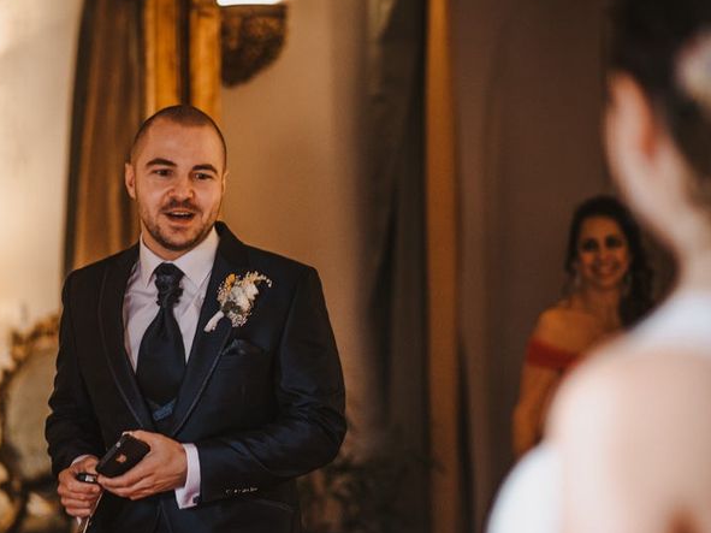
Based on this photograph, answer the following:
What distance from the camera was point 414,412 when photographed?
4.28m

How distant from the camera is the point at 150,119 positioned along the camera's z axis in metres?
2.69

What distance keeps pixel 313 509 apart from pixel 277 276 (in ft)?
5.85

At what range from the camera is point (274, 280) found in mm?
2622

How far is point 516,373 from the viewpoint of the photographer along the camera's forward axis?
446 centimetres

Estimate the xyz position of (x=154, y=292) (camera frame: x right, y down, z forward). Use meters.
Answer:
(-0.45, 0.06, 2.63)

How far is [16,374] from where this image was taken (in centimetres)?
399

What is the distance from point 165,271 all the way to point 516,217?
2.15m

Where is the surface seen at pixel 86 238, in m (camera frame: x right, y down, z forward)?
(-0.94, -0.10, 4.10)

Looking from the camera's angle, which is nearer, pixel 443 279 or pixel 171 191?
pixel 171 191

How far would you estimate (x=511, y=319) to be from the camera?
176 inches

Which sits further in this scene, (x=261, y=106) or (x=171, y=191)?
(x=261, y=106)

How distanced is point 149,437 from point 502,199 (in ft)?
7.74

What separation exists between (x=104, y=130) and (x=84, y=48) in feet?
0.95

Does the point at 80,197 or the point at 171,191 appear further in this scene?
the point at 80,197

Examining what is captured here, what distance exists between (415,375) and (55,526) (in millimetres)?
1358

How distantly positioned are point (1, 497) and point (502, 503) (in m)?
3.23

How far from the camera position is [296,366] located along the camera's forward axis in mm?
2536

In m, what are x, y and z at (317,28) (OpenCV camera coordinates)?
(-0.14, -0.87, 4.35)

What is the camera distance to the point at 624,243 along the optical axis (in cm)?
376

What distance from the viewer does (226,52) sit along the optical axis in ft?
14.0
